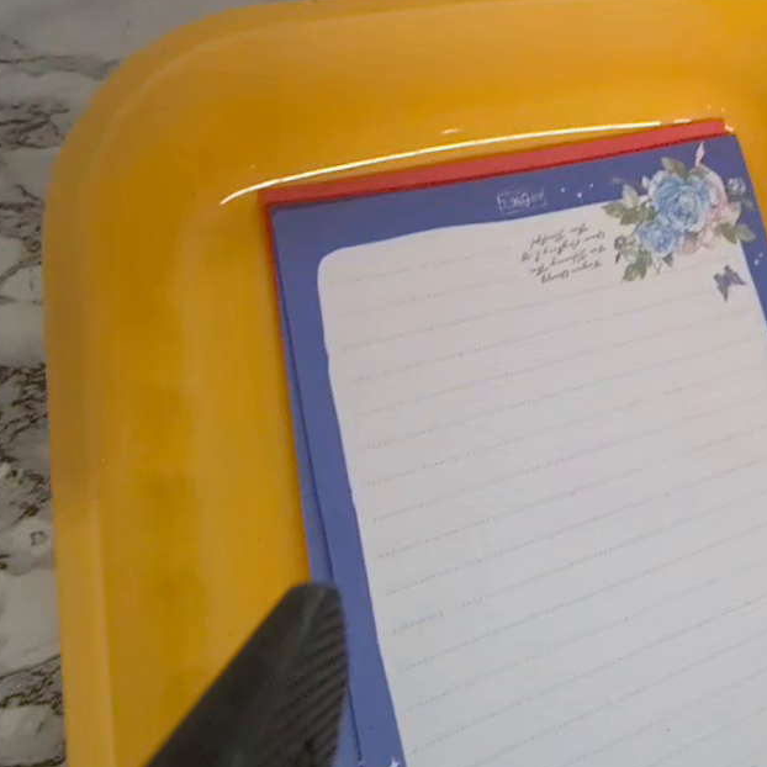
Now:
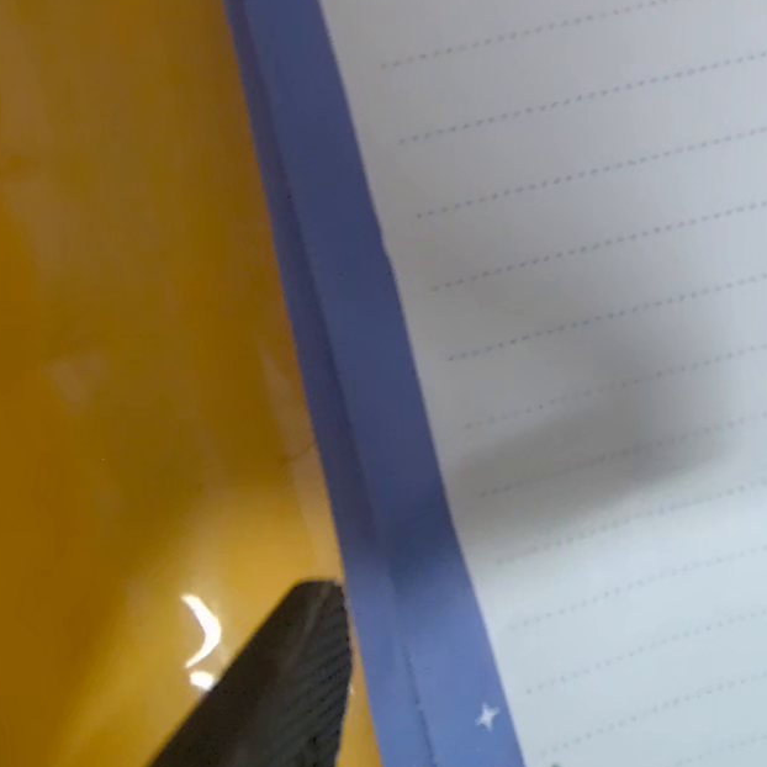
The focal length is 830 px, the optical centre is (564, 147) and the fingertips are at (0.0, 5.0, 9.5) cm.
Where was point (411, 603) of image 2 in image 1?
[357, 697]
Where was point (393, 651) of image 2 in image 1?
[350, 727]
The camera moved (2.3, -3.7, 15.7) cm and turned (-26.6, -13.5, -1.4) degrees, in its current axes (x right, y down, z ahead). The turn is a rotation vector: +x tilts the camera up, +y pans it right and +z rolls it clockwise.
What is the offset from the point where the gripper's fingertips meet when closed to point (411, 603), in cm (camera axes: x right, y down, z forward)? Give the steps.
Same point in image 1: (357, 697)
Lens distortion: small
Corrected for the turn = (357, 697) rotated by (26.6, 13.5, 1.4) degrees = (569, 237)
Disparity in y = 237 - 603 = -366 px
Pixels from centre = 237 - 147 = 90 px
Depth = (focal length · move down - pixels from centre · move ahead) / disparity = (830 · (-3.7) - 90 · 15.7) / (-366) = (-3071 - 1413) / (-366) = -4484 / (-366) = 12.3 cm
Right of the camera ≈ -2.3 cm
Down from the camera ≈ 6.4 cm
Offset = (right, down, depth) - fingertips = (-2.3, 6.4, 12.3) - (0.0, 5.0, 9.5) = (-2.3, 1.4, 2.8) cm
Between the fingers? no
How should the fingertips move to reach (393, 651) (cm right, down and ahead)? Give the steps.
Same point in image 1: (350, 727)
Lens distortion: small
Corrected for the turn = (350, 727) rotated by (26.6, 13.5, 1.4) degrees = (565, 257)
Disparity in y = 257 - 651 = -394 px
Pixels from centre = 257 - 147 = 110 px
Depth = (focal length · move down - pixels from centre · move ahead) / disparity = (830 · (-3.7) - 110 · 15.7) / (-394) = (-3071 - 1727) / (-394) = -4798 / (-394) = 12.2 cm
Right of the camera ≈ -2.5 cm
Down from the camera ≈ 6.9 cm
Offset = (right, down, depth) - fingertips = (-2.5, 6.9, 12.2) - (0.0, 5.0, 9.5) = (-2.5, 1.9, 2.7) cm
Between the fingers? no
